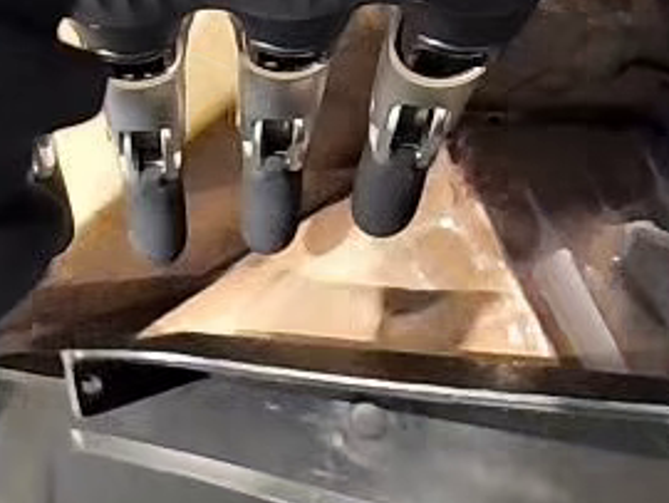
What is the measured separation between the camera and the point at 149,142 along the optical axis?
6.33 inches

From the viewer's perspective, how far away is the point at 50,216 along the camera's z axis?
0.212 feet

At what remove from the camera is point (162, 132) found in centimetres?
15.9

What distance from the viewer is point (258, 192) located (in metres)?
0.185
